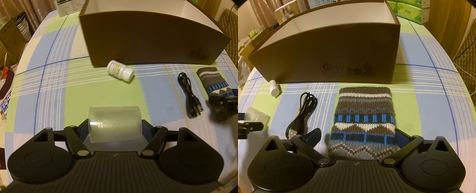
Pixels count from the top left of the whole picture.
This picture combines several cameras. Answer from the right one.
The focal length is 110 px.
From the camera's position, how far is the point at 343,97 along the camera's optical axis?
0.560 ft

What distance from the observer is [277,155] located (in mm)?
51

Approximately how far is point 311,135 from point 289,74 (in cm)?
17.9

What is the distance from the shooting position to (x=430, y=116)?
0.155 metres

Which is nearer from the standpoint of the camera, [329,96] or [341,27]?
[341,27]

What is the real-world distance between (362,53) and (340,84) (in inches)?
3.31

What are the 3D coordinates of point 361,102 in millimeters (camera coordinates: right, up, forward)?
(6, 1, 159)

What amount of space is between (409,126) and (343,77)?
142mm

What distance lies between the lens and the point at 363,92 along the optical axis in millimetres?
169

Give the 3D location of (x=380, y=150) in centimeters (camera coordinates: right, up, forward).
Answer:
(2.4, -5.0, 10.6)

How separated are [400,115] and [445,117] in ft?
0.288

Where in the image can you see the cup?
(257, 117)

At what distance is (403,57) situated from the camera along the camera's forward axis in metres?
0.230

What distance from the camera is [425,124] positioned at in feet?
0.495

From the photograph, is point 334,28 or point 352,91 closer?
point 334,28

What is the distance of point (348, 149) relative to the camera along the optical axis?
111 mm

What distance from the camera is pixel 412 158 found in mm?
55

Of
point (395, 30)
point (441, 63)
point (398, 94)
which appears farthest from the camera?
point (441, 63)
